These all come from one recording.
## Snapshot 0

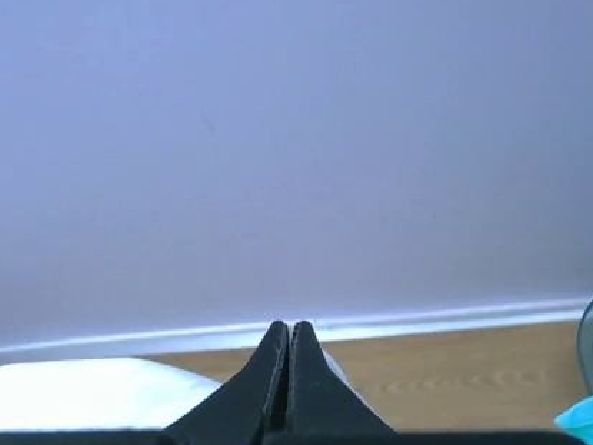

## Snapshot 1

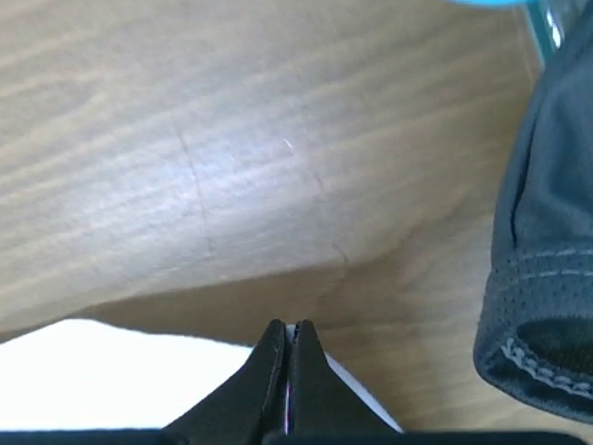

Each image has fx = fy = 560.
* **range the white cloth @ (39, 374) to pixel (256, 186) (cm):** 13.3
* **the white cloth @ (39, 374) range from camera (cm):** 24.4
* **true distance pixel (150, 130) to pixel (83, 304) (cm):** 7.8
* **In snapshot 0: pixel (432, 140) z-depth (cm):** 43.8
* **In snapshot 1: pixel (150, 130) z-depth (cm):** 20.6
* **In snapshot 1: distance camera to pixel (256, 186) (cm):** 20.1
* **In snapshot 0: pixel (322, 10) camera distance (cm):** 36.2
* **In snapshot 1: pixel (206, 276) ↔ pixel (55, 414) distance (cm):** 10.3
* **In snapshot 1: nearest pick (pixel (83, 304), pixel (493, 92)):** pixel (493, 92)
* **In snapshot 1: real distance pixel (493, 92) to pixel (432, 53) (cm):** 2.3
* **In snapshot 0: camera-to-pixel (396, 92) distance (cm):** 40.5
